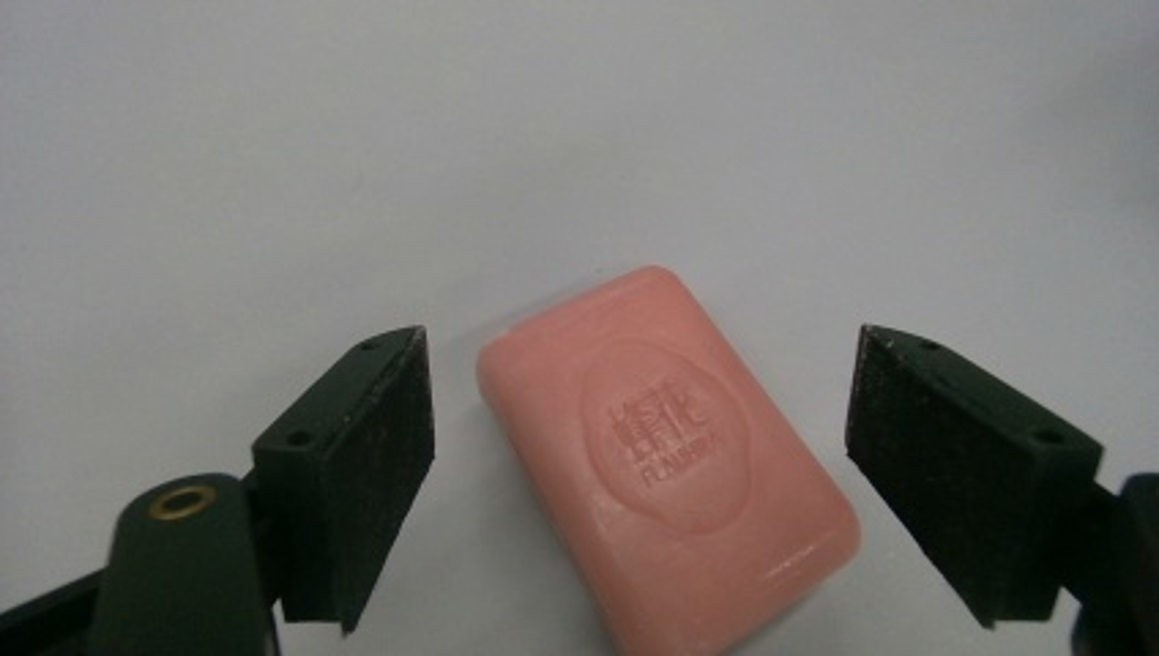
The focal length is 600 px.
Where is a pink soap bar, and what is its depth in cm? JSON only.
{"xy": [698, 507], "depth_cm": 11.3}
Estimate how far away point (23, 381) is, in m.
0.15
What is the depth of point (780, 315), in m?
0.17
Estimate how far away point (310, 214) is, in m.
0.18
